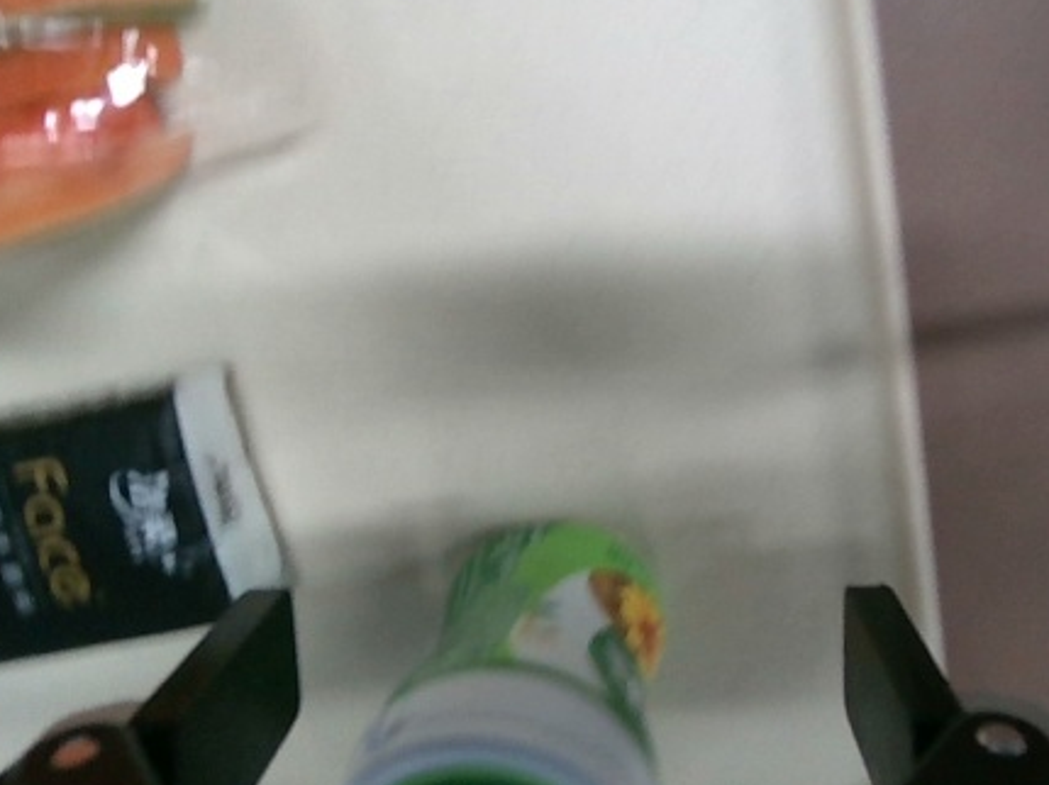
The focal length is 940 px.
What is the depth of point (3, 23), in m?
0.164
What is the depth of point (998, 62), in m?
0.200
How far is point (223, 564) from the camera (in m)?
0.200
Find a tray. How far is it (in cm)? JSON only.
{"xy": [564, 262], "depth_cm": 21.1}
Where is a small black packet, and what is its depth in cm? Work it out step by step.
Pixel: (108, 518)
Edges: (50, 411), (104, 639)
Span in pixels = √((104 - 50)² + (639 - 411)²) = 234 px
Physical span ≈ 5.1 cm
Depth = focal length × physical span / span in pixels = 940 × 5.1 / 234 = 20.5 cm
